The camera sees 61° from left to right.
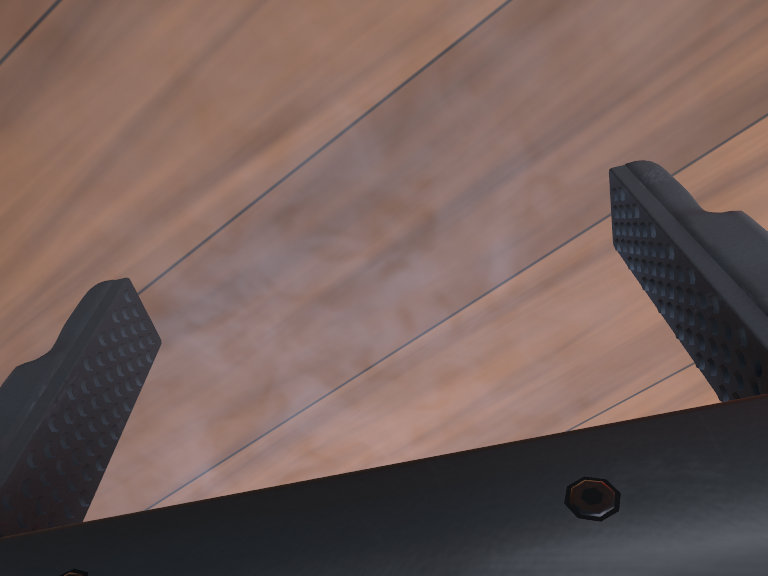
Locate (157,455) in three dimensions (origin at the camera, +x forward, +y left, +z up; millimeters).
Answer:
(387, 134, -99)

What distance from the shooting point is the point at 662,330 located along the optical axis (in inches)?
13.68

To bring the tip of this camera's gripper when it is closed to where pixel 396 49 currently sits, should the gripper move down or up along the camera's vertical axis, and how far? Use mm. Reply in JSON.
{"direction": "up", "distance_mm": 92}

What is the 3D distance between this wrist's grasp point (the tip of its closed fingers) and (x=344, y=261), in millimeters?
170

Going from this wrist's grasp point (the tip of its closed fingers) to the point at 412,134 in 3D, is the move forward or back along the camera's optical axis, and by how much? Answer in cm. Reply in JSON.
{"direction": "forward", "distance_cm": 13.6}

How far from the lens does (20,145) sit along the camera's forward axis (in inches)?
11.30

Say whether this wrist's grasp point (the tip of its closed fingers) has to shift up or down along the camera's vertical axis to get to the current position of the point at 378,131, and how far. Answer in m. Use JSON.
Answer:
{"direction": "up", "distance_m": 0.062}

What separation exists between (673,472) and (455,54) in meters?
0.241

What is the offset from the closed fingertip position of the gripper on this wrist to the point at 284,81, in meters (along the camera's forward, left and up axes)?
(0.123, 0.039, 0.081)

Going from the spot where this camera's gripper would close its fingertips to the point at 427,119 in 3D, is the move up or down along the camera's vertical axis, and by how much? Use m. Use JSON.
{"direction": "up", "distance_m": 0.067}

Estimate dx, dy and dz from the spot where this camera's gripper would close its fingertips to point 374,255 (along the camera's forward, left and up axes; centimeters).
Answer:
(16.7, 0.1, 0.9)

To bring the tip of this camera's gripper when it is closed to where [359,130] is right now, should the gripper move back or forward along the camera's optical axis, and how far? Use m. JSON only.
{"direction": "forward", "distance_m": 0.134}

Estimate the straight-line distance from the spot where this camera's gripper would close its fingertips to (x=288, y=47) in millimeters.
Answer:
152

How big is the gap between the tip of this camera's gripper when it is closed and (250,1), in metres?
0.159

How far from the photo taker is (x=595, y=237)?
317 mm

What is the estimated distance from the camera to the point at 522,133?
28.9cm

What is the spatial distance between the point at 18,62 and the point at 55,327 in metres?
0.134

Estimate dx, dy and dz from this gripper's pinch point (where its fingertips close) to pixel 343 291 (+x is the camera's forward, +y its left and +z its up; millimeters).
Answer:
(178, 17, -8)

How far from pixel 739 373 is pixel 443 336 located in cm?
25.1

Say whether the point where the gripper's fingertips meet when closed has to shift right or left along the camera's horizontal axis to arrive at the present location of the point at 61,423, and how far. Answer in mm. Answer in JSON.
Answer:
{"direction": "left", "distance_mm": 54}
